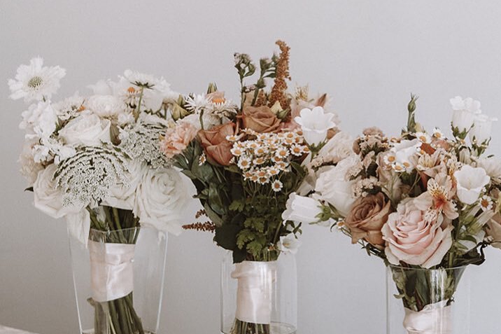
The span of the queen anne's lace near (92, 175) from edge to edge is 0.3 feet.
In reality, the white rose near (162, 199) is 0.2 feet wide.
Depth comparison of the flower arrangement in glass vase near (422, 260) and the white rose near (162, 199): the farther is the white rose.
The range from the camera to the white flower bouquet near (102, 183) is 5.4 feet.
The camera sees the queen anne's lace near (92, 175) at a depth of 5.4 feet.
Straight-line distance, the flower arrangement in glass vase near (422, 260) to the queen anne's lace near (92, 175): 1.5 feet.
